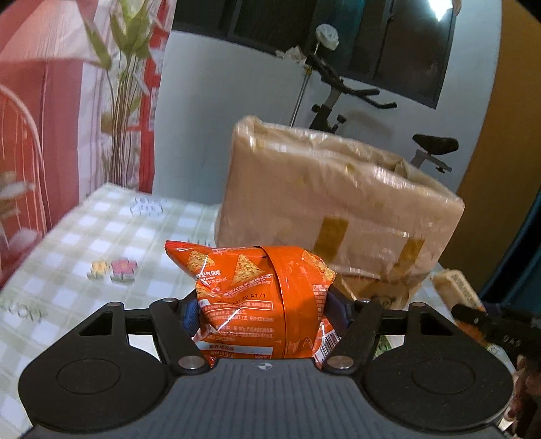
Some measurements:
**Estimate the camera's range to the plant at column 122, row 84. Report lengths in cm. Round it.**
Approx. 48 cm

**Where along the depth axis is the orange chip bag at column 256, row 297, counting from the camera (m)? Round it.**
Approx. 0.12 m

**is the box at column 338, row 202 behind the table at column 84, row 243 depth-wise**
No

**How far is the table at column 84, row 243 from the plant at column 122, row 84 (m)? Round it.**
Approx. 0.41 m

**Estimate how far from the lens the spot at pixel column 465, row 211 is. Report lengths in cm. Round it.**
Approx. 68 cm

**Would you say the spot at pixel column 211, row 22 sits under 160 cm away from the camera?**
Yes

